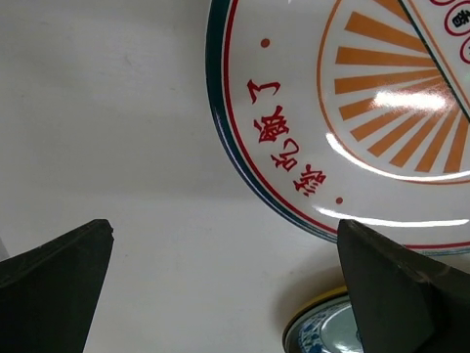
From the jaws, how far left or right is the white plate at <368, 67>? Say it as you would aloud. Six centimetres right
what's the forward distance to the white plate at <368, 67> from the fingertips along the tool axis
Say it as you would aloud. Five centimetres
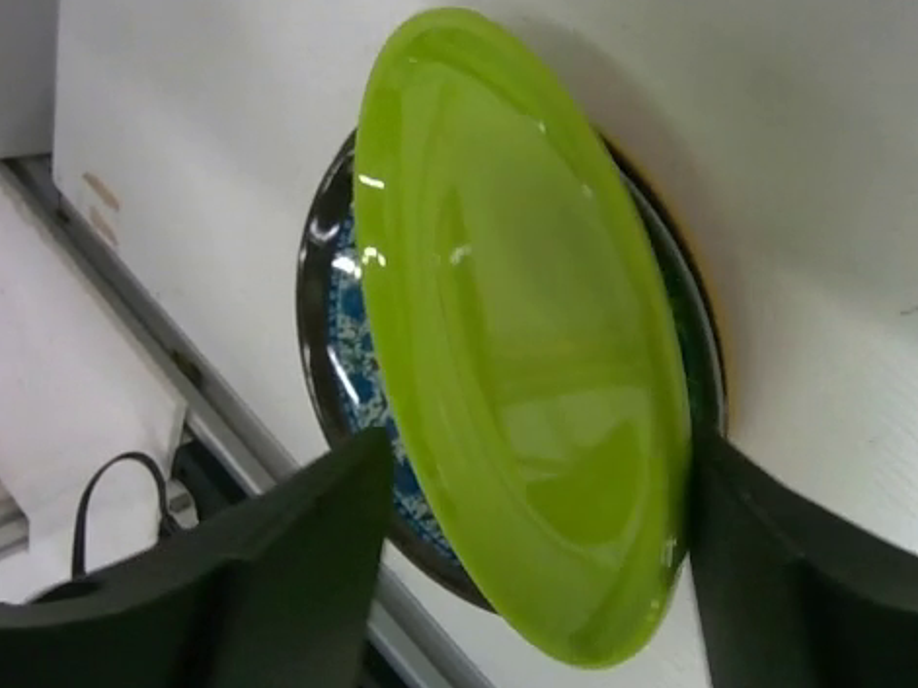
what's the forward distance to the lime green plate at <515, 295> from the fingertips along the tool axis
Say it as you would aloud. Four centimetres
